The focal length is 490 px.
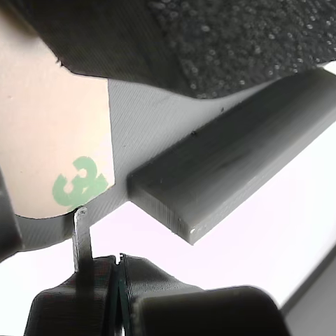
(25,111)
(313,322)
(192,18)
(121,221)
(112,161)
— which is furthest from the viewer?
(313,322)

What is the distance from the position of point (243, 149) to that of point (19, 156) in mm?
63

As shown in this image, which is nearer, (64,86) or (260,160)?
(64,86)

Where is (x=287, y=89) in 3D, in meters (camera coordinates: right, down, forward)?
(0.038, -0.025, 0.149)

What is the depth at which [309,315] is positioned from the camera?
685 millimetres

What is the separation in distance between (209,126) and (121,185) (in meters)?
0.03

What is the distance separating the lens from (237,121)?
13.5cm

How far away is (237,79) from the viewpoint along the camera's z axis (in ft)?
0.21

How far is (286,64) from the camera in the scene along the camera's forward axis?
0.06m

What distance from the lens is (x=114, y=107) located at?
0.10m

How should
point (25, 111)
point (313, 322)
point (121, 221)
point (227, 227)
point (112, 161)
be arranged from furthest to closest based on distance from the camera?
point (313, 322) > point (227, 227) > point (121, 221) > point (112, 161) > point (25, 111)

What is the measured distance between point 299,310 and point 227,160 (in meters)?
0.64

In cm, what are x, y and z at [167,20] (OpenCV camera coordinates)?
(0.0, -1.6, 5.0)

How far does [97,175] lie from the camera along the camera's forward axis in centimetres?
10.6

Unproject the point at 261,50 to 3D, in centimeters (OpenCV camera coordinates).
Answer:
(1.2, -1.5, 5.9)

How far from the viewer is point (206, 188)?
0.12m

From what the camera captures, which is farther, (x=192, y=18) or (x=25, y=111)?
(x=25, y=111)

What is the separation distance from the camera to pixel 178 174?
0.386ft

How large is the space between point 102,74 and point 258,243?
0.32 metres

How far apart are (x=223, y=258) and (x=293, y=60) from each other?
11.00 inches

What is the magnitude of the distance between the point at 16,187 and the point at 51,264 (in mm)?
111

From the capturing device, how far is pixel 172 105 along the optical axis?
11.7 centimetres

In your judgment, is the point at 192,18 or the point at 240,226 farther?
the point at 240,226
